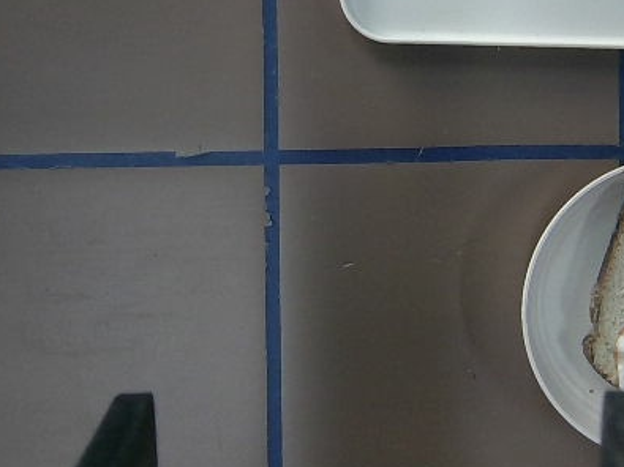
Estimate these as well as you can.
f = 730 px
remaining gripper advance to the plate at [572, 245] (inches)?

12.8 inches

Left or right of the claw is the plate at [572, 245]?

right

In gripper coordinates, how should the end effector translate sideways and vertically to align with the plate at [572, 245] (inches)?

6.3 inches right; 1.6 inches down

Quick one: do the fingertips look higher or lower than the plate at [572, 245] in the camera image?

lower

